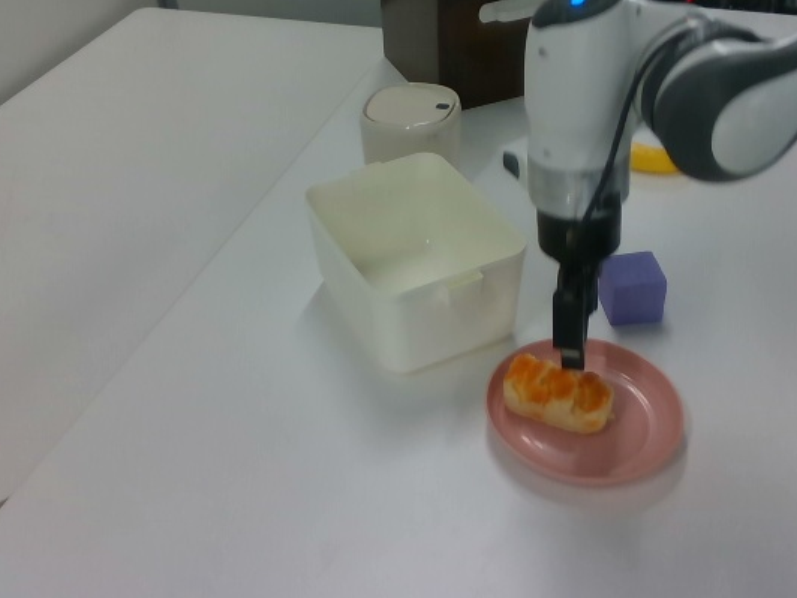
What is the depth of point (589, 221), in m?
0.791
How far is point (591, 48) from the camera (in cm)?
69.4
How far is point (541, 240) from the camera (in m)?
0.831
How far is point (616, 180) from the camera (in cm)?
76.6
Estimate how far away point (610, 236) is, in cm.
80.5
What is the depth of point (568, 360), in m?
0.861
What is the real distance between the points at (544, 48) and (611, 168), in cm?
12.0
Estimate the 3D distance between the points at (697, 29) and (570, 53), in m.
0.102
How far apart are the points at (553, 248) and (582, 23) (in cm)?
21.5
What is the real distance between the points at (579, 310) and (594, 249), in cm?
5.6
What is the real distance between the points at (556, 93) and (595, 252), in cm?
16.3
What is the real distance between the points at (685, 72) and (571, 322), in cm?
24.7
